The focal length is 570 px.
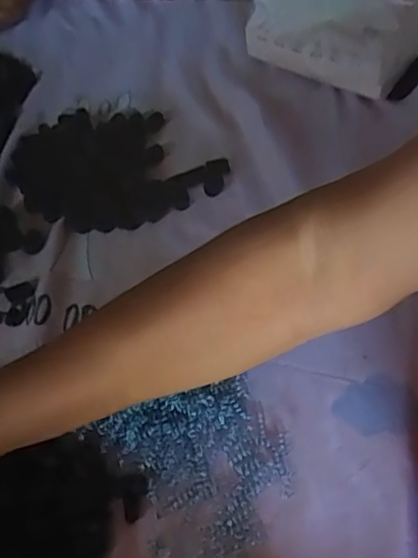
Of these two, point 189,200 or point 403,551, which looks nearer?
point 403,551

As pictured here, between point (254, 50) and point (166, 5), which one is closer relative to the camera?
point (254, 50)

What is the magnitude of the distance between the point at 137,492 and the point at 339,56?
43.2cm

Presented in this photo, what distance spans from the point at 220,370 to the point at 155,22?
1.697 ft

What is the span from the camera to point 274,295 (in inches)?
13.10

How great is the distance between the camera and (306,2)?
0.567m

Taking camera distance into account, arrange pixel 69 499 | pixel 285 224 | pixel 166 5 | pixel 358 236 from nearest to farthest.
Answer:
pixel 358 236 → pixel 285 224 → pixel 69 499 → pixel 166 5

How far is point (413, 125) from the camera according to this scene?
0.586 m

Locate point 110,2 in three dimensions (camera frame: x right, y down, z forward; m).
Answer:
(-0.112, -0.321, 0.707)

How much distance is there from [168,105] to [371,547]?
47.1 centimetres

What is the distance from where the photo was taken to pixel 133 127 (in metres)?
0.600

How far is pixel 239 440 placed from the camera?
40.2cm

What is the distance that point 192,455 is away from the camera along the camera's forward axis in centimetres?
40.1

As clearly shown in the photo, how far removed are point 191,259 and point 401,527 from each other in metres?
0.225

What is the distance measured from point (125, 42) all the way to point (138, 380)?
501 mm

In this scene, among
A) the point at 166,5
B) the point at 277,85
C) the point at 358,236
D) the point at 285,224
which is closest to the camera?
the point at 358,236

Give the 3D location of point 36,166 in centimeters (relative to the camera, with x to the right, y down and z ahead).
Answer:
(-16.6, -10.8, 58.2)

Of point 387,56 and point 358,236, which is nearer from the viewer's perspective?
point 358,236

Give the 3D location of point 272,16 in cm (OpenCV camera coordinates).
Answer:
(6.4, -26.1, 59.0)

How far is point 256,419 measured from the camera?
0.412 metres

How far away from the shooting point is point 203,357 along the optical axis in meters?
0.343

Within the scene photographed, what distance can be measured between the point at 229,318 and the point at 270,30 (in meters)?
0.379

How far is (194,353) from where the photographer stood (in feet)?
1.116
